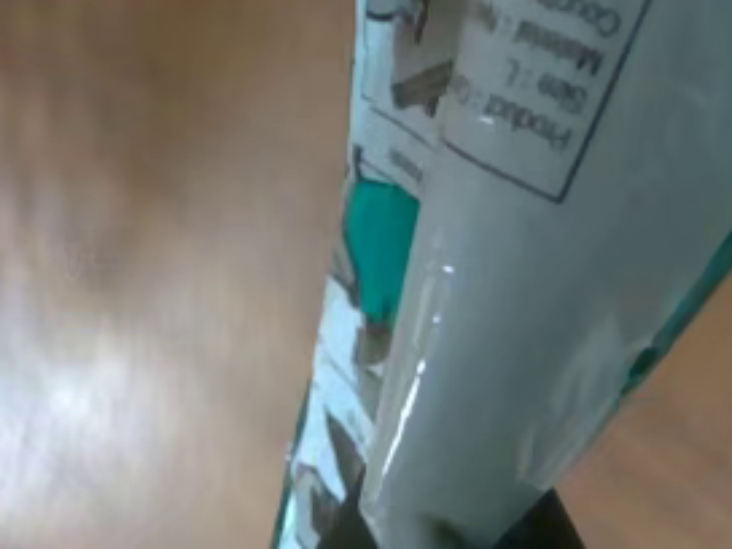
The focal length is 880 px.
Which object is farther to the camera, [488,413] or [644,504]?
[644,504]

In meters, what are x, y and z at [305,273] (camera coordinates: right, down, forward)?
(-0.022, -0.001, 0.329)

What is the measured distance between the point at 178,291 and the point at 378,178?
0.248 m

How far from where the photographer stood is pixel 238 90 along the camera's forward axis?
0.345 metres

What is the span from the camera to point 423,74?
110 millimetres

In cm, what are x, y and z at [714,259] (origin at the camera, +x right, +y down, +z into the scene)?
(2.6, -0.1, 6.4)

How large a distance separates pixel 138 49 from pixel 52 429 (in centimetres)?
16.6

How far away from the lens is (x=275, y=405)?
1.100 ft

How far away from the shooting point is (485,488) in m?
0.074

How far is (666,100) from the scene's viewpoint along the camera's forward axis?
59 mm

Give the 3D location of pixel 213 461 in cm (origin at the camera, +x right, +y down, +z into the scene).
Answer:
(-5.7, 7.1, 35.0)

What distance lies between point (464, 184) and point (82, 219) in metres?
0.345

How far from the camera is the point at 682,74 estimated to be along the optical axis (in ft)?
0.190

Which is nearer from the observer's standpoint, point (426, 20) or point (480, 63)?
point (480, 63)

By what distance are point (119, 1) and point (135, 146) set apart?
0.065 metres

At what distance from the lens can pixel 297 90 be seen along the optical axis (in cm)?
33.1

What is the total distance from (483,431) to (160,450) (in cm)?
30.9

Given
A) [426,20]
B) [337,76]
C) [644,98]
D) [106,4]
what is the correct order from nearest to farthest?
1. [644,98]
2. [426,20]
3. [337,76]
4. [106,4]

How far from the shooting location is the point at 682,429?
0.859 feet

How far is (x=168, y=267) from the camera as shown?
0.361m

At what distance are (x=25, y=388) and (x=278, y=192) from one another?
0.508ft

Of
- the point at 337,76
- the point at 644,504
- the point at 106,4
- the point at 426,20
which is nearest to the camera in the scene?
the point at 426,20

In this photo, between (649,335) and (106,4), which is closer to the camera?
(649,335)
